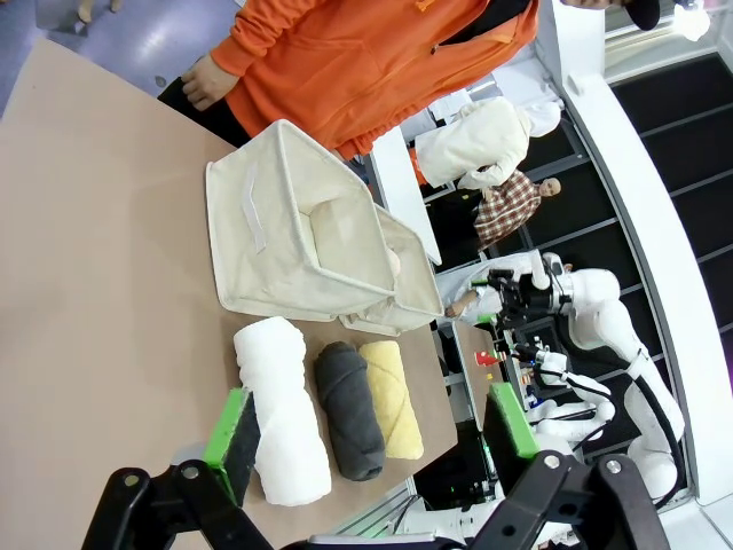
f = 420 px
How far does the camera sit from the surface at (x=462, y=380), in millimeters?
It's about 2164 millimeters away.

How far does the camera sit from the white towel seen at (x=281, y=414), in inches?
17.0 inches.

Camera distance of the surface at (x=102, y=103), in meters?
Looks like 0.397 meters.

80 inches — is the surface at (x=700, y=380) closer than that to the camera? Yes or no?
no

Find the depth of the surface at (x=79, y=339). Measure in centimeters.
Depth: 30.5 centimeters.

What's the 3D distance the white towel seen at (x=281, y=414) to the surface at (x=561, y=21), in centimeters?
Close to 383.9 centimeters.

